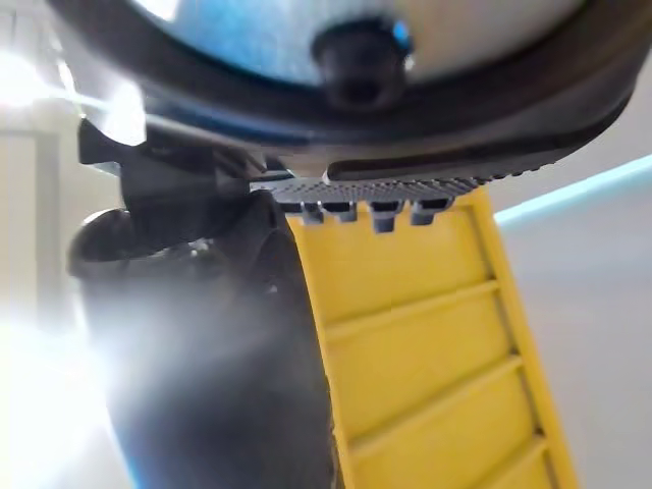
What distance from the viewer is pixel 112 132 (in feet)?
0.198

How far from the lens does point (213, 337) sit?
57 millimetres

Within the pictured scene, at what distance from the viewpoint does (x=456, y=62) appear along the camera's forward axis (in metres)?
0.052

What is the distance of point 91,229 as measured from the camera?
63 millimetres

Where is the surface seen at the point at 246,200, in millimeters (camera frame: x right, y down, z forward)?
(-18, -10, 63)

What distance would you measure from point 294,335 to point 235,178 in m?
0.035

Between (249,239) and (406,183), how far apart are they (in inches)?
1.59

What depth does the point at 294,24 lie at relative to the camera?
0.046 meters

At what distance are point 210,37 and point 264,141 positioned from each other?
0.058 ft

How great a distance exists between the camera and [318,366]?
0.070 metres

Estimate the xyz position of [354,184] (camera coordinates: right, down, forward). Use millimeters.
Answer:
(5, -16, 76)

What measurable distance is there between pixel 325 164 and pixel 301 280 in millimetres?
26

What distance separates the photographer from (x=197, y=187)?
0.199 ft

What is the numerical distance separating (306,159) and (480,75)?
0.113 feet

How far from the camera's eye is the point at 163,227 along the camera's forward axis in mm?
59

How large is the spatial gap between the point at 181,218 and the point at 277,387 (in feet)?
0.124

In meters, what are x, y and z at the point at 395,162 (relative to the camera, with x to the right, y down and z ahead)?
(0.013, -0.018, 0.065)

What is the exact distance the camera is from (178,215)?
6.0 centimetres

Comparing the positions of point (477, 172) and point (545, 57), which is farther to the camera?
point (477, 172)

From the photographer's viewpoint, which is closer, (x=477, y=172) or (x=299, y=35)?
(x=299, y=35)
